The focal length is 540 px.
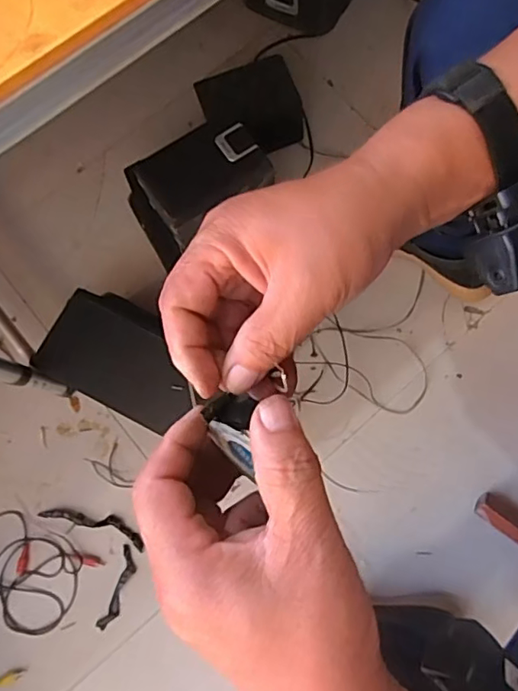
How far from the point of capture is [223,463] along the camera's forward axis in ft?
0.913

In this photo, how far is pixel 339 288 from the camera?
234 millimetres

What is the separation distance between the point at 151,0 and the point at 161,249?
45.9 centimetres

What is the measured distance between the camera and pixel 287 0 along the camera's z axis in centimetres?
84.4

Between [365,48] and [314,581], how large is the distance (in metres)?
0.912

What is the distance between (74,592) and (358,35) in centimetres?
95.6

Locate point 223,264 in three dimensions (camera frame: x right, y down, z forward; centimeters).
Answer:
(-1.5, -3.7, 24.4)

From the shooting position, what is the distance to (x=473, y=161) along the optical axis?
24.9 centimetres

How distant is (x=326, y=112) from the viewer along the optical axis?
0.889 metres

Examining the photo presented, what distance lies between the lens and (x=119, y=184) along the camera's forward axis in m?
0.872

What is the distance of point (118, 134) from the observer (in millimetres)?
873

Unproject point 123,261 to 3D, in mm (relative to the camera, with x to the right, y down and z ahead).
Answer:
(-207, -134, 857)

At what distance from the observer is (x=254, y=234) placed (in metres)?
0.237

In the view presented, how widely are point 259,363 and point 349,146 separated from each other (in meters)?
0.755

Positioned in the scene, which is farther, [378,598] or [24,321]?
[24,321]

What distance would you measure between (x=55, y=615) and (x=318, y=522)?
0.694 meters

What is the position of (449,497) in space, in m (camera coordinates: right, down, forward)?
(0.273, 0.214, 0.757)

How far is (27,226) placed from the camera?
2.874 feet

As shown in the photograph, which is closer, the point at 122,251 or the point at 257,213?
the point at 257,213

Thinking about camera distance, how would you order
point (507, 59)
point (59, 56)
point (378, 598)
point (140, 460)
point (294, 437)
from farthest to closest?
point (140, 460)
point (378, 598)
point (59, 56)
point (507, 59)
point (294, 437)

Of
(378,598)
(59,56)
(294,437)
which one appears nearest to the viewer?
(294,437)

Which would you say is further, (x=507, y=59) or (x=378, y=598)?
(x=378, y=598)

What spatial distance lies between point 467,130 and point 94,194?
2.442 feet
